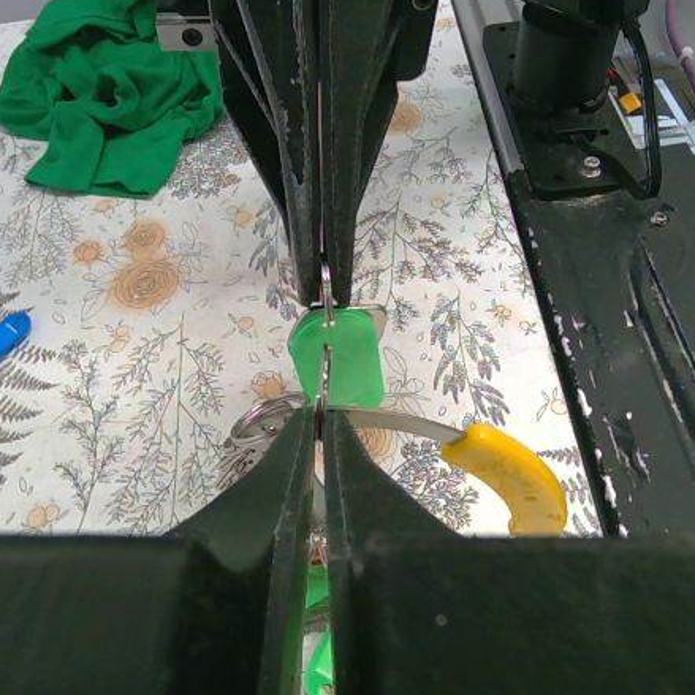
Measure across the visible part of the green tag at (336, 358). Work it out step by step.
Real size ≈ 2.3 cm
Edge pixels: (293, 358), (380, 358)
Size in pixels = 380 − 293 = 87 px
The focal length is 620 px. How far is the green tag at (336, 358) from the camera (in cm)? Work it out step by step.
Distance = focal length × real size ÷ size in pixels = 620 × 2.3 ÷ 87 = 16.4 cm
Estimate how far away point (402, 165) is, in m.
0.426
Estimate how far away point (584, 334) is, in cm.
32.9
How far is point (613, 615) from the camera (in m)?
0.031
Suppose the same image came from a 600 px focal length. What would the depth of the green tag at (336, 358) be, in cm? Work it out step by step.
Distance = focal length × real size ÷ size in pixels = 600 × 2.3 ÷ 87 = 15.9 cm
